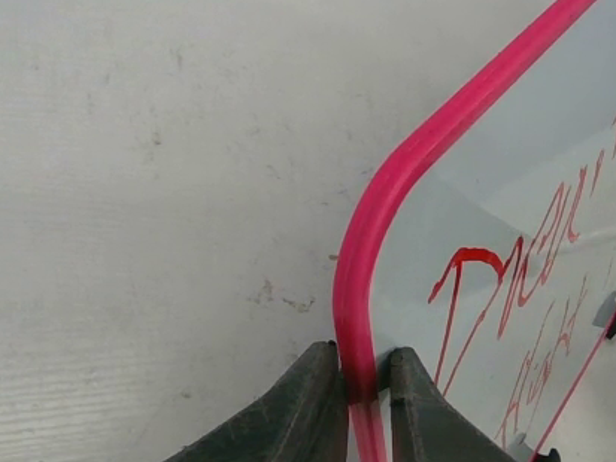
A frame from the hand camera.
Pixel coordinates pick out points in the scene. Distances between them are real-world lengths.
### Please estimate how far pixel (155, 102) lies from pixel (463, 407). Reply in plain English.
Straight line: 27.0 cm.

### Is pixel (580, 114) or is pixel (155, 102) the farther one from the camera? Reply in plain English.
I think pixel (155, 102).

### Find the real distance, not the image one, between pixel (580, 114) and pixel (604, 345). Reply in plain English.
roughly 32.3 cm

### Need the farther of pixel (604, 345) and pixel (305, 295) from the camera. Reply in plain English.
Pixel (604, 345).

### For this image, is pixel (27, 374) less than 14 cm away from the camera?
No.

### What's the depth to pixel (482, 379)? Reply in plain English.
Maybe 21.1 cm.

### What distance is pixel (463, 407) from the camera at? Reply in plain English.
The camera is 20.3 cm from pixel (463, 407).

